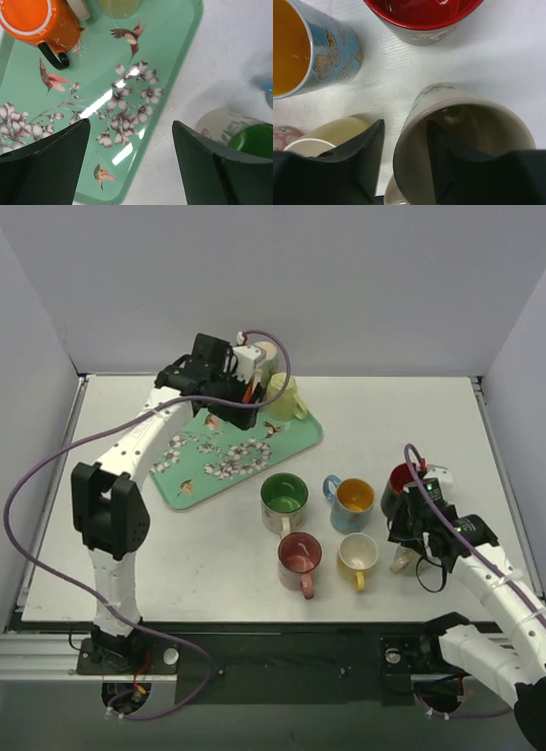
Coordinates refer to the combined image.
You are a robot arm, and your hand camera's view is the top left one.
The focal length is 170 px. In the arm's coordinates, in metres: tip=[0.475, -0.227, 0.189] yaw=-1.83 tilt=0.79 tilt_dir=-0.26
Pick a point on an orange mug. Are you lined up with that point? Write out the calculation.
Orange mug: at (33, 19)
Going straight down, the gripper lands at: (133, 104)
Error right in the image: about -0.129 m
Error up in the image: about 0.118 m
Image right, in the arm's axes = (cos(yaw), sin(yaw)) = (cos(-1.83), sin(-1.83)) = (-0.256, -0.967)
Image up, in the arm's axes = (-sin(yaw), cos(yaw)) = (0.967, -0.256)
Move = error right * image right + error up * image up = -0.129 * (-0.256, -0.967) + 0.118 * (0.967, -0.256) = (0.147, 0.095) m
New position = tip + move = (0.475, -0.227) + (0.147, 0.095) = (0.622, -0.132) m
Length of the move = sqrt(0.147^2 + 0.095^2) = 0.175 m
Lined up (within 0.02 m)? 0.175 >= 0.02, so no
